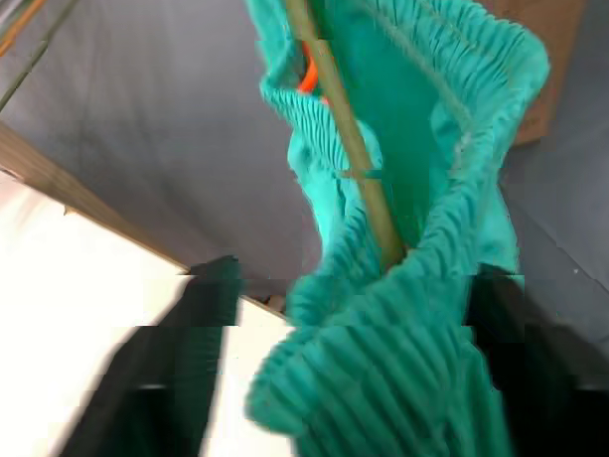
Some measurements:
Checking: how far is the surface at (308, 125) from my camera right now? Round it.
13 cm
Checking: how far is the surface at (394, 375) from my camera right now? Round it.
7 cm
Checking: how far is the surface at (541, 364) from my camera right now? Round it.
7 cm
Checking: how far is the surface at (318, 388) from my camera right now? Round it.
6 cm
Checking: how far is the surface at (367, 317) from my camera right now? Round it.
7 cm
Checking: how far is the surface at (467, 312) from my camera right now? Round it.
8 cm
